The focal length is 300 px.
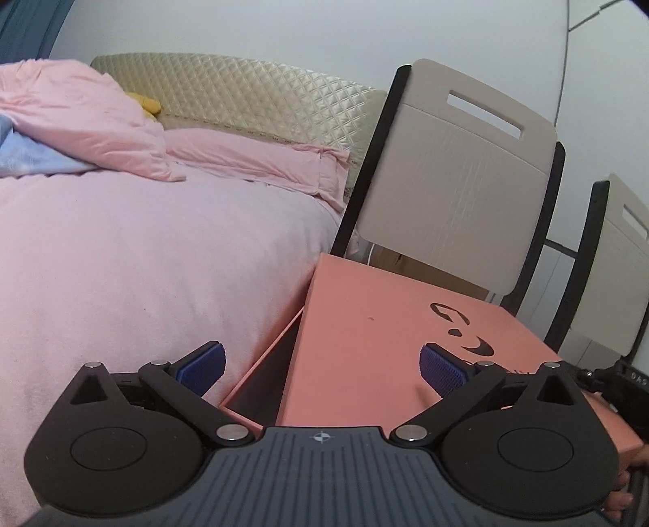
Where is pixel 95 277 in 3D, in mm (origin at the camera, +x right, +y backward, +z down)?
(-123, -132, 3)

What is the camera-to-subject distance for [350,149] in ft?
3.64

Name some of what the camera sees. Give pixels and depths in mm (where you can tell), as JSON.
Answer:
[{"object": "lid", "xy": [390, 337]}, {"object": "black printed logo", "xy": [463, 328]}, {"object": "pink pillow", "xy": [260, 162], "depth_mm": 812}, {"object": "yellow plush toy", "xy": [146, 103]}, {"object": "quilted cream headboard", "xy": [243, 97], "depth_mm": 1072}, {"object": "pink duvet", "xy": [142, 263], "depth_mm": 167}]

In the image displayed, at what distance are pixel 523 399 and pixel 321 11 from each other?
5.099 ft

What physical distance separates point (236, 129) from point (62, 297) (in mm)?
1177

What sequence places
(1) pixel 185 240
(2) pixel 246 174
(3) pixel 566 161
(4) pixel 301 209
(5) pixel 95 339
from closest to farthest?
(5) pixel 95 339 → (1) pixel 185 240 → (4) pixel 301 209 → (2) pixel 246 174 → (3) pixel 566 161

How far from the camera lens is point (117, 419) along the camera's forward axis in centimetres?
5.5

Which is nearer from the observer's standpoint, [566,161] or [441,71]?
[441,71]

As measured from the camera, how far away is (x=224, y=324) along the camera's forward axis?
0.18 meters

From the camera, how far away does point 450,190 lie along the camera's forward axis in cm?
41.6

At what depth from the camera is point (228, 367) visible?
166 mm

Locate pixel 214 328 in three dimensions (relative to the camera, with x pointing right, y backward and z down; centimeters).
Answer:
(-6.5, -17.4, 3.5)

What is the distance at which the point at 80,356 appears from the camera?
0.09 metres

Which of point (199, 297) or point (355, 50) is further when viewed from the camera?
point (355, 50)

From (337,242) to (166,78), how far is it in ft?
4.29

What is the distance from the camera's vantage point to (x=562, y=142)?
3.081 ft

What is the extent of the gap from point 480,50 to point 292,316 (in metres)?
1.47

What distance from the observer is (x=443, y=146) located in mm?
406
